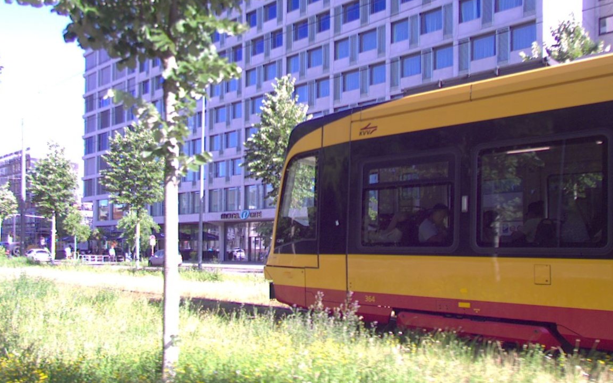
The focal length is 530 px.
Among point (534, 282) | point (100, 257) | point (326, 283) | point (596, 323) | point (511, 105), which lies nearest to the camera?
point (596, 323)

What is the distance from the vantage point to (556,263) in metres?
5.56

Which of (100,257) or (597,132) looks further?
(100,257)

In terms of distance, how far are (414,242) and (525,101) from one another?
6.94 ft

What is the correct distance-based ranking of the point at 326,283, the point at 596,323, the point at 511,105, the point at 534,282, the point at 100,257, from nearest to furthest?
the point at 596,323 → the point at 534,282 → the point at 511,105 → the point at 326,283 → the point at 100,257

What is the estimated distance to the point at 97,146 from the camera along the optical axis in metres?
78.9

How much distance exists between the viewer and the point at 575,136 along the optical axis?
18.2ft

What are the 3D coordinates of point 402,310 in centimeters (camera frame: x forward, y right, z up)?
(681, 126, -151)

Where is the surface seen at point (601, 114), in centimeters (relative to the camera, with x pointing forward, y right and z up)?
(543, 303, 76)

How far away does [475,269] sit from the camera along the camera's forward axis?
20.2ft

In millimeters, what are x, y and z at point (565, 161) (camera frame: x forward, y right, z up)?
(5658, 2790, 311)

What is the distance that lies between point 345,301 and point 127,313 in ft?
15.2

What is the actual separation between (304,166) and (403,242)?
2.10 m

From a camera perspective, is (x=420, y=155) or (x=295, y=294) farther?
(x=295, y=294)

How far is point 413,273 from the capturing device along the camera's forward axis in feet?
22.1

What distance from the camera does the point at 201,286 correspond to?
17.2 metres

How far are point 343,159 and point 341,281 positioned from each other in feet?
5.63

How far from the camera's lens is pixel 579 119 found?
555 centimetres

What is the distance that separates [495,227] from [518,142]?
0.98 m

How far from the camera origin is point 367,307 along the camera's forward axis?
295 inches

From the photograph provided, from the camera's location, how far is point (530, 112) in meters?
5.92

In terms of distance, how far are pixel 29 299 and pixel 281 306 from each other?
5550mm

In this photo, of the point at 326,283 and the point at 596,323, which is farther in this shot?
the point at 326,283
